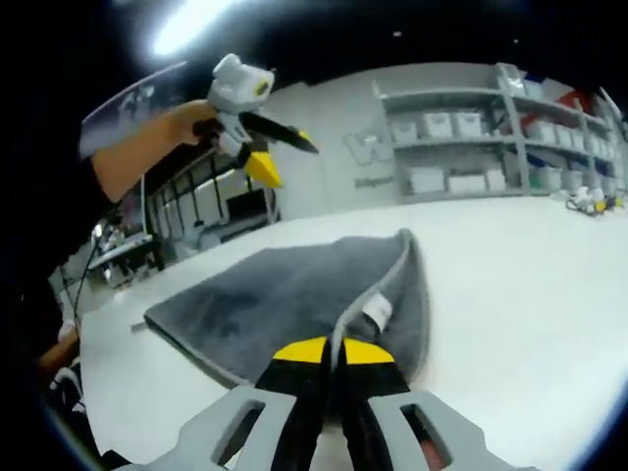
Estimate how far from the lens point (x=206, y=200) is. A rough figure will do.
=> The range from the camera to point (x=206, y=200) is 425 cm.
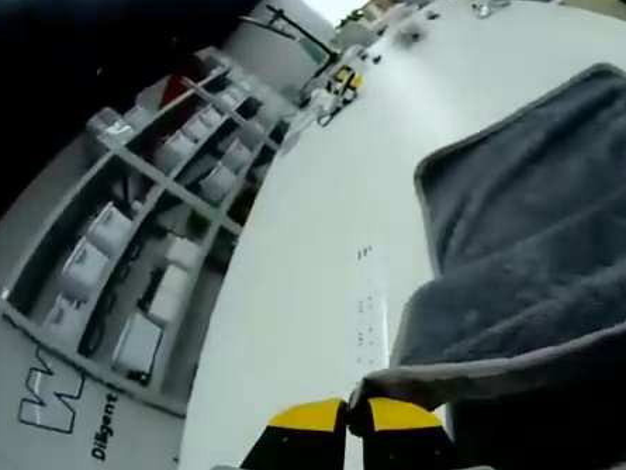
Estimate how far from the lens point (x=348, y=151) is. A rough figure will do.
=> The range from the camera to point (x=348, y=151) is 69 cm.
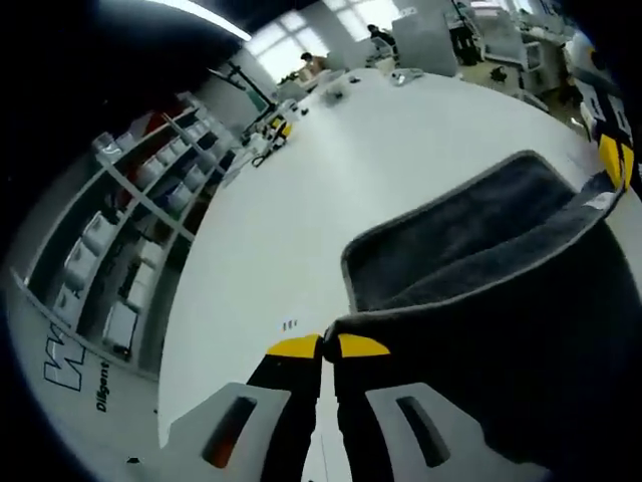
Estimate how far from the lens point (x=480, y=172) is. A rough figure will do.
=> The range from the camera to point (x=480, y=172) is 23 cm.
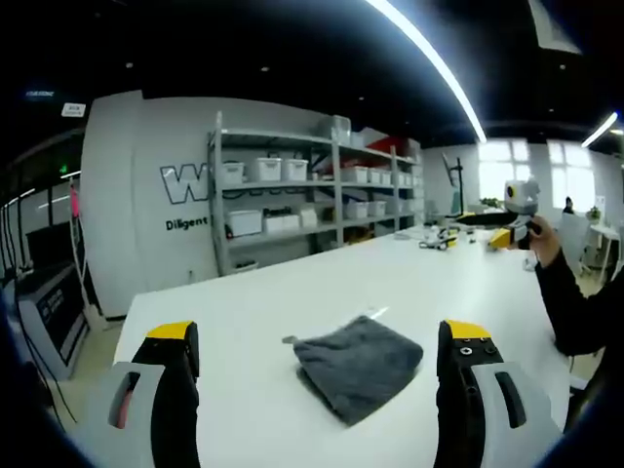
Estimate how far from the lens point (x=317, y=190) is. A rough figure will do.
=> The range from the camera to point (x=317, y=190) is 333 cm.
